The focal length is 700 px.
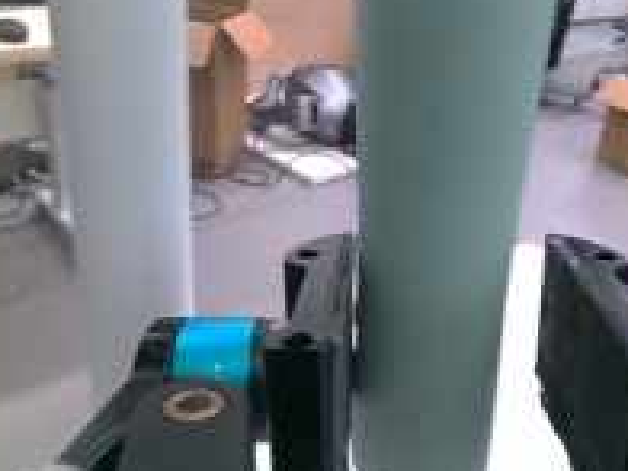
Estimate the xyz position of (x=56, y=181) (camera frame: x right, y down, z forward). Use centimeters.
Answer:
(-71.0, -15.0, 201.6)

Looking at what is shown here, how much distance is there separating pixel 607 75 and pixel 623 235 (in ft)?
7.09

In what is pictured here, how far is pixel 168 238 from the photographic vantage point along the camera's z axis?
4.77 inches

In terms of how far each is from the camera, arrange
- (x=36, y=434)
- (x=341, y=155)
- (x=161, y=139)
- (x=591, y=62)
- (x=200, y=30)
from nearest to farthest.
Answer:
(x=161, y=139)
(x=36, y=434)
(x=200, y=30)
(x=341, y=155)
(x=591, y=62)

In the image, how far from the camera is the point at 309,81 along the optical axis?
9.059ft

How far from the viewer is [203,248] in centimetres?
205.3

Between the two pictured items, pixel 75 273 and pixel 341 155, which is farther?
pixel 341 155

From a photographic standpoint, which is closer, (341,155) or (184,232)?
(184,232)

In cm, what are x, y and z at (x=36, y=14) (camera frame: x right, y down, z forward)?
(-61.5, -49.4, 163.7)

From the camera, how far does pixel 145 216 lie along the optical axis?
0.383ft

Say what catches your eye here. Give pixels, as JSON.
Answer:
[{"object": "pale green handle", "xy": [446, 165]}]

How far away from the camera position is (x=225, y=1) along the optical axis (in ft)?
8.17

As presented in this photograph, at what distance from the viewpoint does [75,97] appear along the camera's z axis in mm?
110

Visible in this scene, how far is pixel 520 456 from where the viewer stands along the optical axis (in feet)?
1.69

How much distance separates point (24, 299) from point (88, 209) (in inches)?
70.17

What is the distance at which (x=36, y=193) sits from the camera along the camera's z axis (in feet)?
7.14

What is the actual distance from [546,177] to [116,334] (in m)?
2.87
